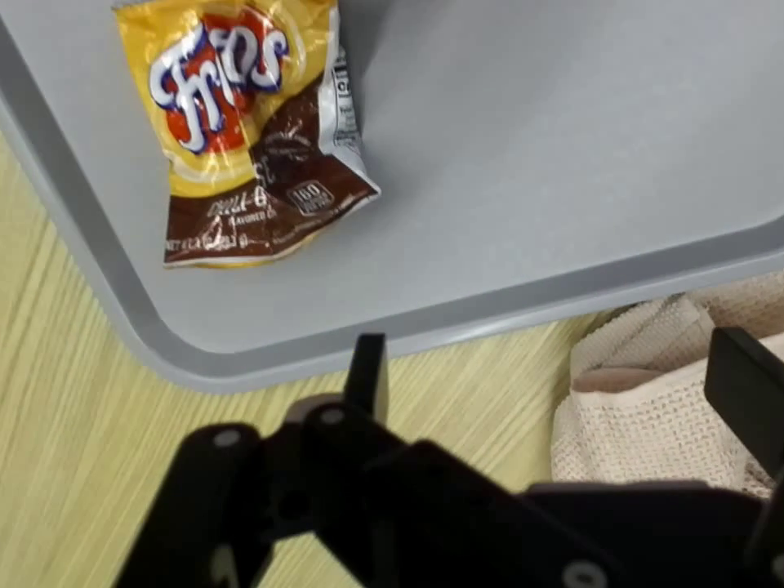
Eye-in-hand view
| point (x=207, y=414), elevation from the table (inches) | 0.0 |
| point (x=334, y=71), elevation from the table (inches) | 0.8 |
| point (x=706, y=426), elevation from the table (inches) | 2.5 |
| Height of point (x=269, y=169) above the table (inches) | 1.9 |
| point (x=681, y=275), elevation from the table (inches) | 0.7 |
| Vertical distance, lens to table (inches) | 12.3 |
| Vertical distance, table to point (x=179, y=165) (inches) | 0.8 |
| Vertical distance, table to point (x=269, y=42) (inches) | 1.2 |
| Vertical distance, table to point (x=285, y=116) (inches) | 1.0 |
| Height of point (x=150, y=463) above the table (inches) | 0.0 |
